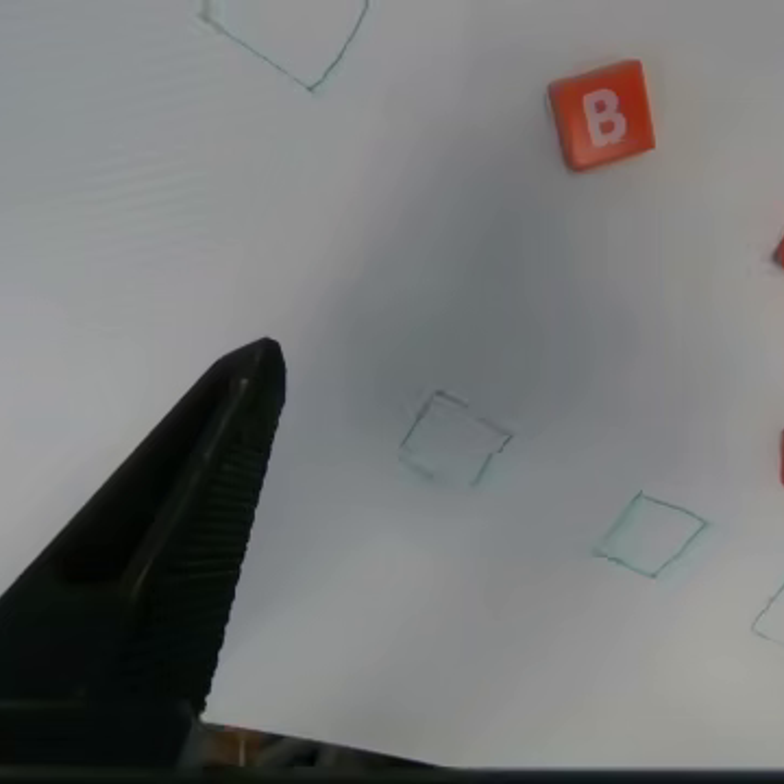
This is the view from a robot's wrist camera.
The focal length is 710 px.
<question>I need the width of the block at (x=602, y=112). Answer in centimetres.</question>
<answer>3.1cm</answer>
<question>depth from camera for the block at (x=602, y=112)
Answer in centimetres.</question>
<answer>23.6cm</answer>
